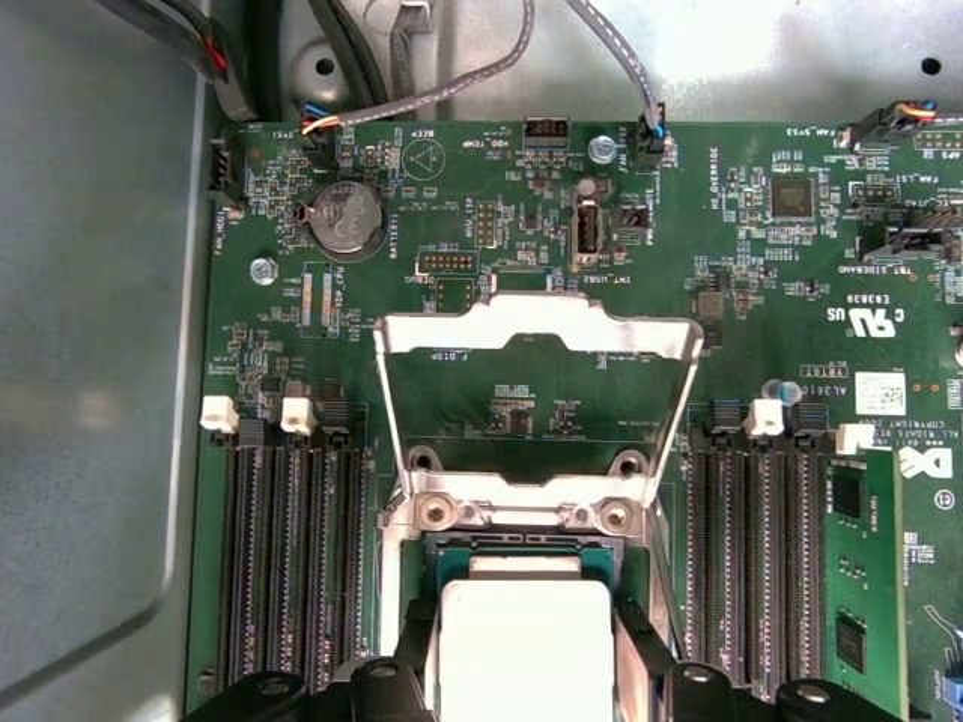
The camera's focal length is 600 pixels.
quick check: the cpu cover or the coin battery closer to cam? -> the cpu cover
For my lab report, what is the width of the coin battery (centimeters)? A rough figure will do. Spell it out. -> two centimetres
